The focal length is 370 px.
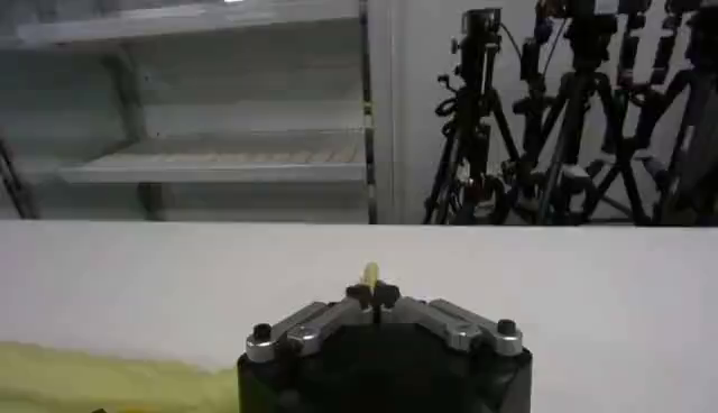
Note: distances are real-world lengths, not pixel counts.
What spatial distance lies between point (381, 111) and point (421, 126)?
230mm

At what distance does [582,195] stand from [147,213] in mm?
1521

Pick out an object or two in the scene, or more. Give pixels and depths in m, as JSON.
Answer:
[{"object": "T-shirt", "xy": [102, 376], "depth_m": 0.266}]

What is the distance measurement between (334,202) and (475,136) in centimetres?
62.1

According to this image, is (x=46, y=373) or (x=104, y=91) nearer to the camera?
(x=46, y=373)

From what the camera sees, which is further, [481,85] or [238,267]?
[481,85]

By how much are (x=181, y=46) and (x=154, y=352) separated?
4.042 ft

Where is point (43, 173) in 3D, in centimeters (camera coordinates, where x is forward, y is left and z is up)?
(102.8, 89.7, 11.2)

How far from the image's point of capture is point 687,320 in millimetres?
289

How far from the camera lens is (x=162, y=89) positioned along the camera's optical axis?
1.298 metres

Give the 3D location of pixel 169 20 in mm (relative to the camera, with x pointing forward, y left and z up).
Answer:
(843, 444, 441)

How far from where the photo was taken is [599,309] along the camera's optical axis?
306 millimetres

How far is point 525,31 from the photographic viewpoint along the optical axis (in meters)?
1.224

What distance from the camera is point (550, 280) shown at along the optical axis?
34.6cm

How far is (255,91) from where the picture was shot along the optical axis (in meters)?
1.246

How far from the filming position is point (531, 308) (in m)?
0.313

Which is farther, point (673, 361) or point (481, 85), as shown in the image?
point (481, 85)

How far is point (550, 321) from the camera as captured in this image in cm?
29.7
